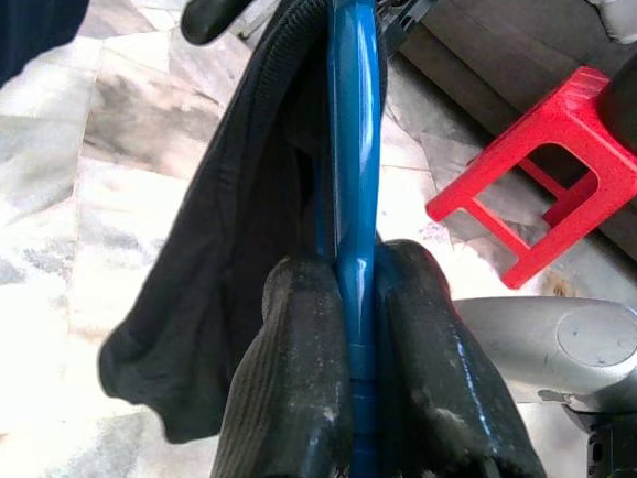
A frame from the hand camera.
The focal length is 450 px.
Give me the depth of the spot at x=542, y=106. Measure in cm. Roughly 96 centimetres from the viewpoint.
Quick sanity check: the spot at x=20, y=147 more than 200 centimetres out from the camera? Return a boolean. false
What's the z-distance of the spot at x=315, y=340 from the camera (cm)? Roughly 6 centimetres.
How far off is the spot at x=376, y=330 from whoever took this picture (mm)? Around 77 millimetres.
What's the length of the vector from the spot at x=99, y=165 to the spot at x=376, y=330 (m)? It's about 1.02 metres.
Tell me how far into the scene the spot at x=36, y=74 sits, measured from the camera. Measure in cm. That's 102 centimetres.
